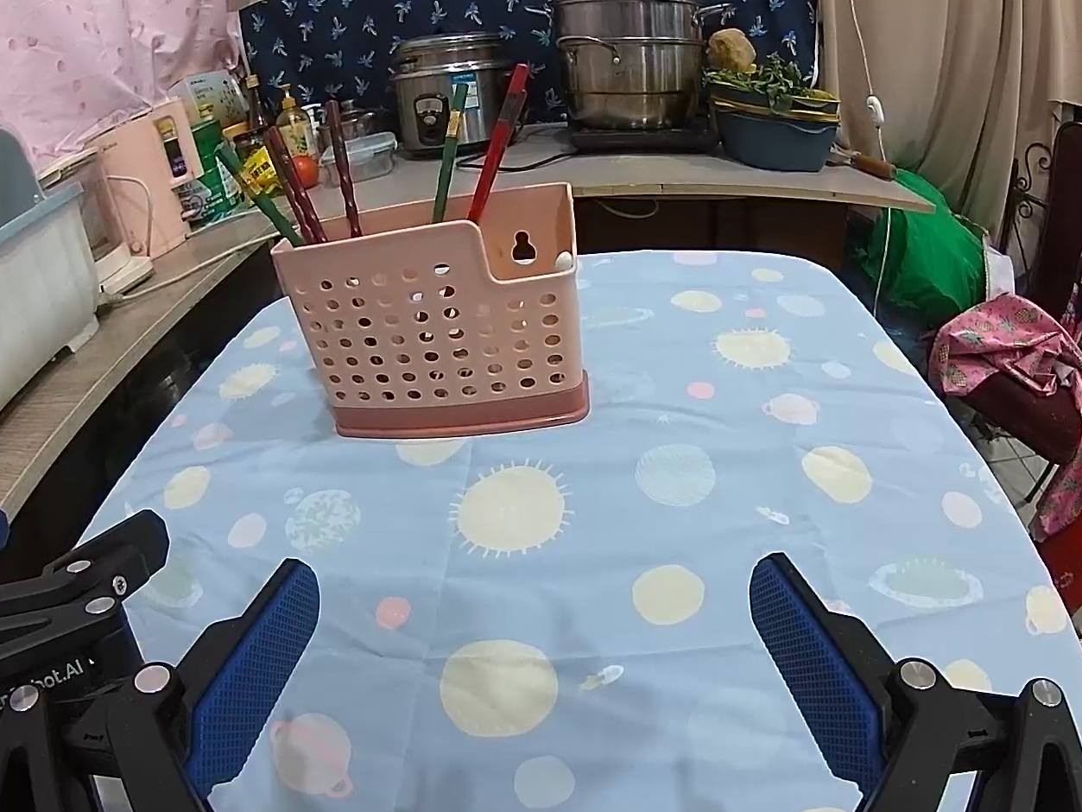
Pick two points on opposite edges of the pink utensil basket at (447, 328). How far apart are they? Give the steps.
Real size: about 16.0 cm
Edges: (418, 201), (450, 435)
Size in the image = sqrt((450 - 418)^2 + (435 - 201)^2) = 236 px
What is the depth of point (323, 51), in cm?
105.8
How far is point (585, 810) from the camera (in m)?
0.171
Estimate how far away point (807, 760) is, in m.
0.168
